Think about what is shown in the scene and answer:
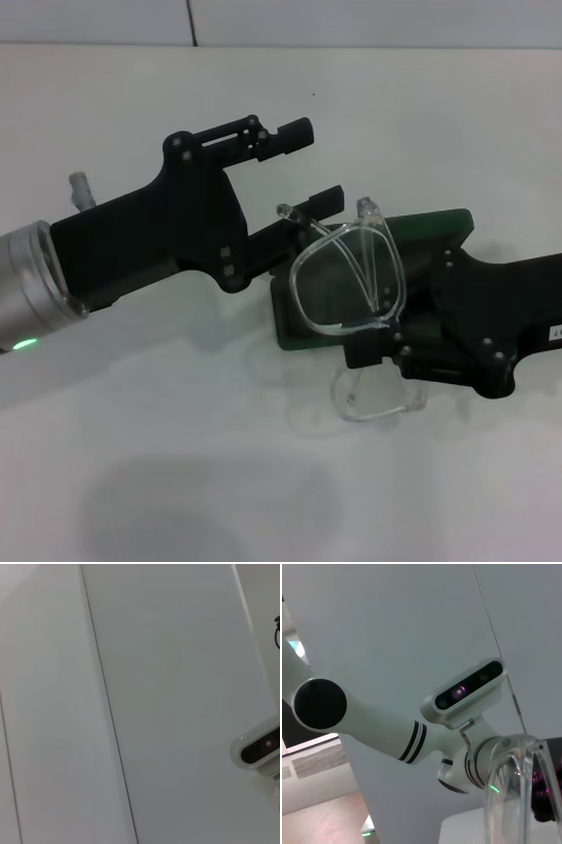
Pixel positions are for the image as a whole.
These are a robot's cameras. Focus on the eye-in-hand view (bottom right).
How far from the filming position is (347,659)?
73.8 centimetres

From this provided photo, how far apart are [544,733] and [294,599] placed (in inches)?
22.88

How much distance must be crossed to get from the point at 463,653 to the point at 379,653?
17.3 cm

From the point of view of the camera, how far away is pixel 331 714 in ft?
1.328

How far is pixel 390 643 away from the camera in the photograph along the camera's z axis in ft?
2.365

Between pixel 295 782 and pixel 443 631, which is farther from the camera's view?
pixel 295 782

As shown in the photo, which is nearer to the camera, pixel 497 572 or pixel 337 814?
pixel 497 572

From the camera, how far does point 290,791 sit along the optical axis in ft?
15.482

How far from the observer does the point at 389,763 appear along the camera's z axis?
770 millimetres

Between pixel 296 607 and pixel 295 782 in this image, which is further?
pixel 295 782

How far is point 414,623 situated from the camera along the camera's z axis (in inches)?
27.88

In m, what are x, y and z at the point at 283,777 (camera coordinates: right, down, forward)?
(-2.232, 1.190, 5.689)

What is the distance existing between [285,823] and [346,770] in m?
1.358

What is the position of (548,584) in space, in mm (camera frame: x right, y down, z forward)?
(234, -222, 668)

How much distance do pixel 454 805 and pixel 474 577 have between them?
1.544ft

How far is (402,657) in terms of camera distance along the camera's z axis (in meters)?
0.722

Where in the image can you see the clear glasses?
[523, 788]

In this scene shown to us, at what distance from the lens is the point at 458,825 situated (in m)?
0.691
